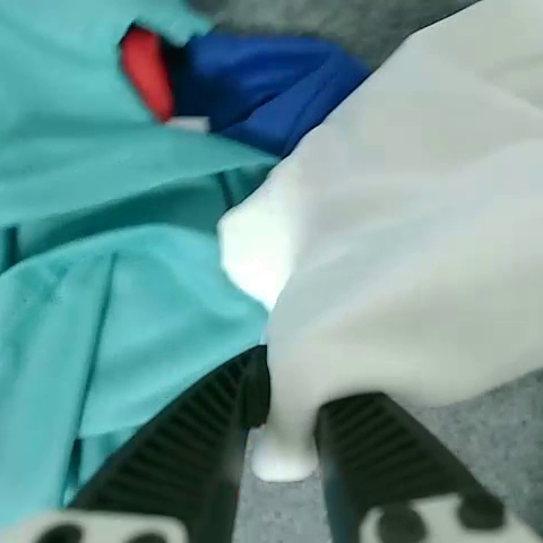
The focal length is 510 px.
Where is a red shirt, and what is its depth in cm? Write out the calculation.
Pixel: (149, 69)
Endpoints: (128, 78), (168, 69)
Span in the image = sqrt((168 - 128)^2 + (78 - 69)^2) = 41 px
Real span: about 1.4 cm
Distance from the camera = focal length * real span / span in the image = 510 * 1.4 / 41 = 17.4 cm
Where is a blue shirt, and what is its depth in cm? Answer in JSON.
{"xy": [267, 85], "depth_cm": 20.3}
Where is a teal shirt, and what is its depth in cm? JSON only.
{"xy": [63, 283], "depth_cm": 16.9}
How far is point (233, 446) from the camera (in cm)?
9.8
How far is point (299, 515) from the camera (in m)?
0.26
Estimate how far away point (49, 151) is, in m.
0.16
